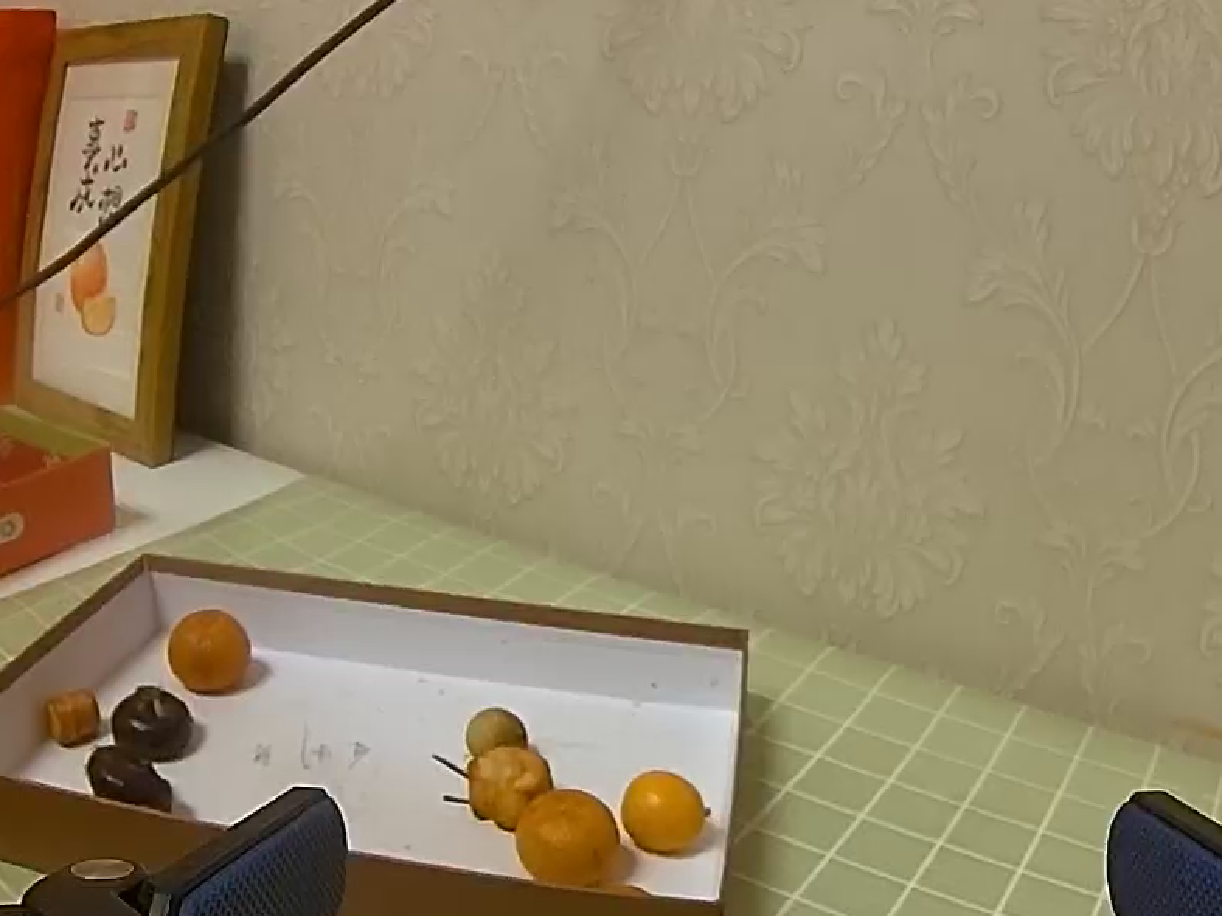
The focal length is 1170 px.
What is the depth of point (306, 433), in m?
0.854
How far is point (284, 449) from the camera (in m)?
0.870
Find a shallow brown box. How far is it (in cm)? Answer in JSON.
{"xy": [364, 677], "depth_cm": 56.8}
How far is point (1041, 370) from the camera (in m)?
0.587
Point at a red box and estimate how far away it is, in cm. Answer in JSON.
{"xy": [36, 488], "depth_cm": 63.5}
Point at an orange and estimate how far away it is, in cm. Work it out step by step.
Pixel: (562, 839)
Edges: (516, 838), (618, 838)
Apparent size = 618 − 516 = 102 px
Physical size ≈ 3.9 cm
Distance = focal length × physical size / apparent size = 1170 × 3.9 / 102 = 44.7 cm
